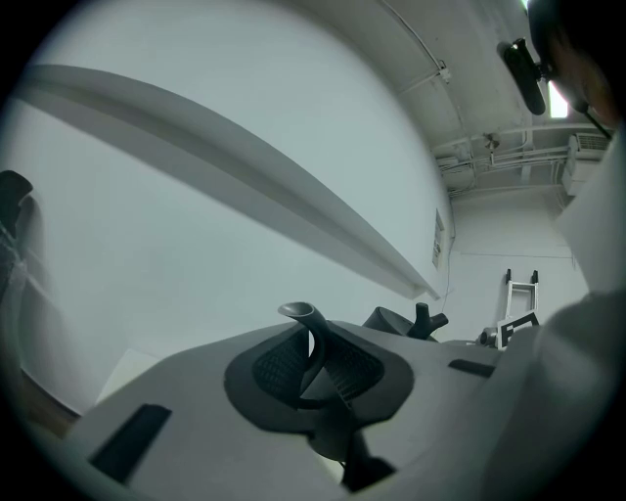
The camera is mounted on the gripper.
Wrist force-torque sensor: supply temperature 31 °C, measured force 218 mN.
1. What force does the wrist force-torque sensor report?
The wrist force-torque sensor reports a force of 218 mN.
2. Give the depth of the spot at <269, 124> relative to the camera.
31.6 cm
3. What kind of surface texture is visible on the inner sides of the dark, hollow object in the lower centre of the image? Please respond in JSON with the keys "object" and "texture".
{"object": "dark hollow object", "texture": "grid-like"}
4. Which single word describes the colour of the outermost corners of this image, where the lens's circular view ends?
Black
5. In this picture, how far from the camera is the wall at pixel <196, 224>?
37.3 cm
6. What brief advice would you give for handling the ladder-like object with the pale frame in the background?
Grip the frame firmly and keep it steady.
7. Could you tell me how far apart the spot at <371, 141> and the wall at pixel <196, 224> really are?
77.9 cm
